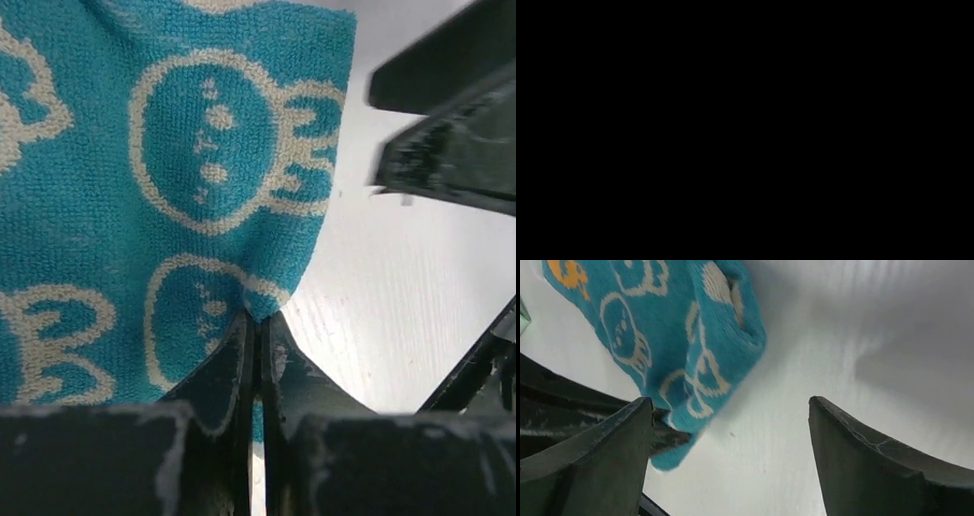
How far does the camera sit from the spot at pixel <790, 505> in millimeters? 226
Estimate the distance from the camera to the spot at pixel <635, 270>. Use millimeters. 198
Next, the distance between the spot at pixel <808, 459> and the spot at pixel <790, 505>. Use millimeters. 44
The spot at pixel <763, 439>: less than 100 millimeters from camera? nope
